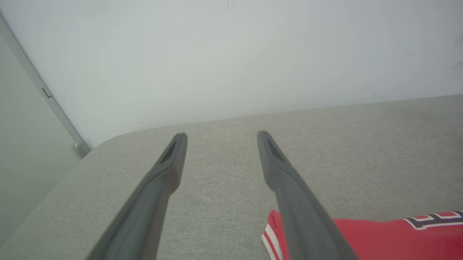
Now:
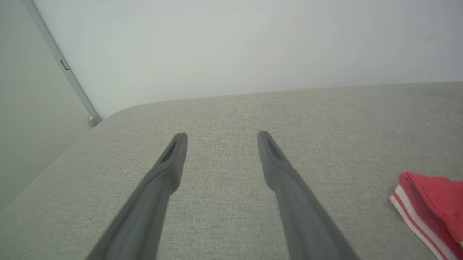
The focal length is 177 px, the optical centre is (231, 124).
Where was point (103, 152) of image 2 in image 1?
[94, 194]
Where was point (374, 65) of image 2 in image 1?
[355, 78]
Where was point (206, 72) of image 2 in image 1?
[194, 92]
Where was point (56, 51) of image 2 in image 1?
[37, 79]
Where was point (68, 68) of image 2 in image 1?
[51, 96]
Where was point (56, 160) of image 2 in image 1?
[44, 204]
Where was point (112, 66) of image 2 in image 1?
[97, 92]
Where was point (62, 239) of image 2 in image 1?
out of view
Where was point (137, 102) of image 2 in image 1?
[125, 126]
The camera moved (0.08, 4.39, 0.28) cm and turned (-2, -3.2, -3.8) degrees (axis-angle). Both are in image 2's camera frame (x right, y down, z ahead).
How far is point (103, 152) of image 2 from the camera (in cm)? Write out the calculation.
In image 1: (94, 194)
Lens distortion: too large to triangulate
Depth: about 30.4 cm
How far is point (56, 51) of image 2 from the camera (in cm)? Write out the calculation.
In image 1: (37, 79)
Lens distortion: too large to triangulate
Depth: about 59.4 cm
